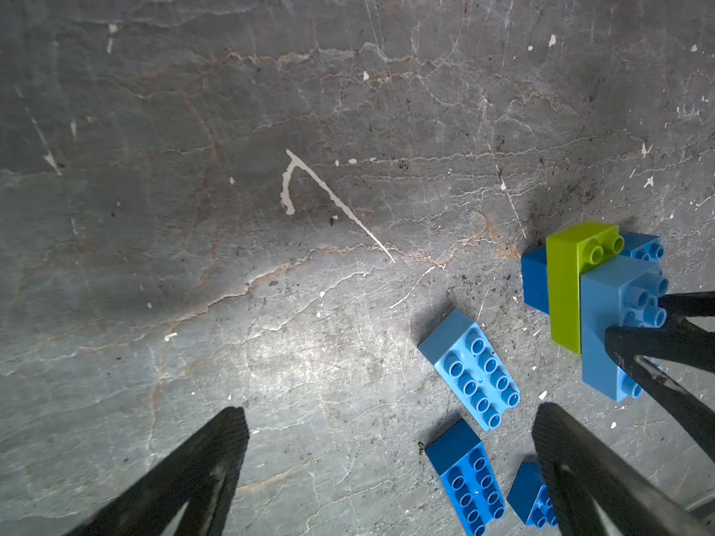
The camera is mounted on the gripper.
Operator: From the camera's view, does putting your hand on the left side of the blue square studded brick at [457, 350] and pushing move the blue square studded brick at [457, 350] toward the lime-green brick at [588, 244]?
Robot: yes
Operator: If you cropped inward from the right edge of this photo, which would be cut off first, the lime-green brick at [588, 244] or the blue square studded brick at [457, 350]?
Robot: the lime-green brick
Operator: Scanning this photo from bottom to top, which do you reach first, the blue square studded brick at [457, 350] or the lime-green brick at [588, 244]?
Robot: the blue square studded brick
